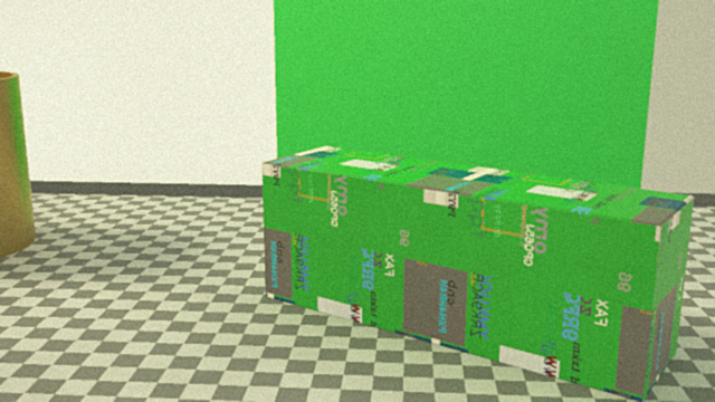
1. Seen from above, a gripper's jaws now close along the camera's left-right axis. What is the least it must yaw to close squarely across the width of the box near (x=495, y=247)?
55 deg.
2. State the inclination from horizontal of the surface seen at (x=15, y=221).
90 deg.
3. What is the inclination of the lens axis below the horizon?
15 deg.
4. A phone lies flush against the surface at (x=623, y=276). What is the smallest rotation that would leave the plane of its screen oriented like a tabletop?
90 deg.
